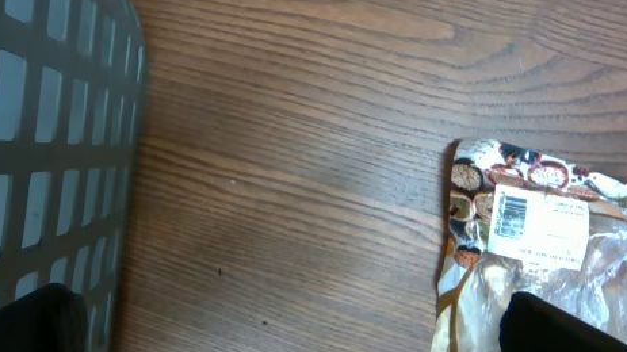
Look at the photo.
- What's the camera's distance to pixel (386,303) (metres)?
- I'd say 0.296 m.
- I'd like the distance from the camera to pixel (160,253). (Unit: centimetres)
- About 29.6 cm from the camera.
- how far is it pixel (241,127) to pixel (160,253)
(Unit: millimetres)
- Somewhere around 102 mm.
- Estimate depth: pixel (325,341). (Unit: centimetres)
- It's roughly 29.7 cm from the lens.
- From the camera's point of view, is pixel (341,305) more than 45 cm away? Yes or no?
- no
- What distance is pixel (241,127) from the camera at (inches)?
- Looks like 11.5 in.
